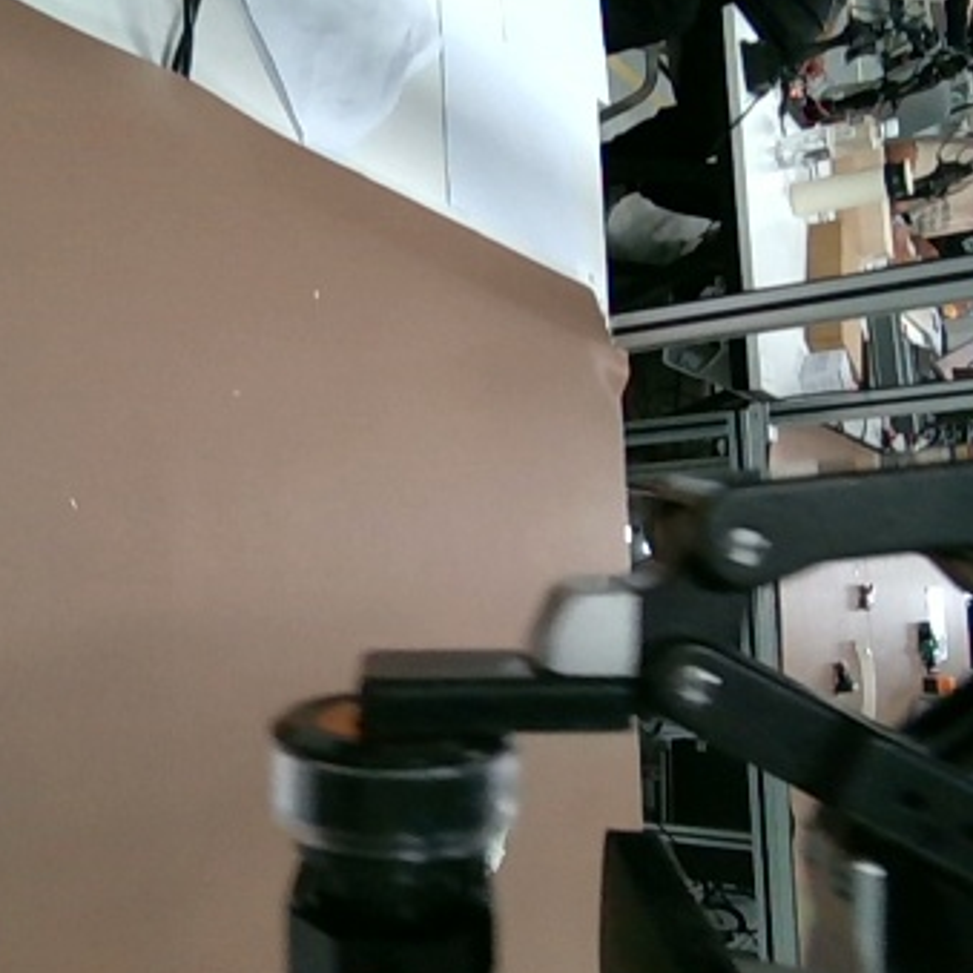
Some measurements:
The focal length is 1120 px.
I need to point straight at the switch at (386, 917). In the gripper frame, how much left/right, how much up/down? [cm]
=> Right by 1.9 cm; down by 2.8 cm
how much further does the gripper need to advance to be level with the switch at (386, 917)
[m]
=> 0.048 m
